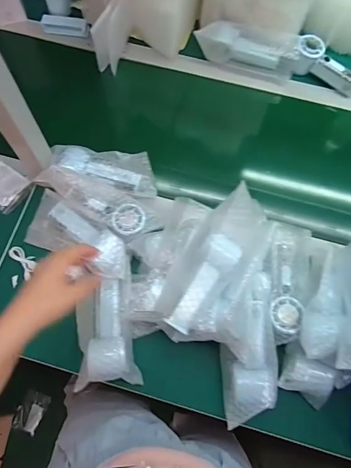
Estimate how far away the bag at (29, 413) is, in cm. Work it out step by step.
Edges: (40, 392), (21, 431)
Actual span ≈ 15.2 cm
Span in pixels = √((40 − 21)² + (431 − 392)²) = 43 px
Focal length ≈ 350 px
Depth = focal length × actual span ÷ span in pixels = 350 × 15.2 ÷ 43 = 123.7 cm
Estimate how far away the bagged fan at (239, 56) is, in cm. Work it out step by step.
Edges: (194, 35), (298, 56)
Actual span ≈ 22.9 cm
Span in pixels = √((298 − 194)² + (56 − 35)²) = 106 px
Depth = focal length × actual span ÷ span in pixels = 350 × 22.9 ÷ 106 = 75.6 cm
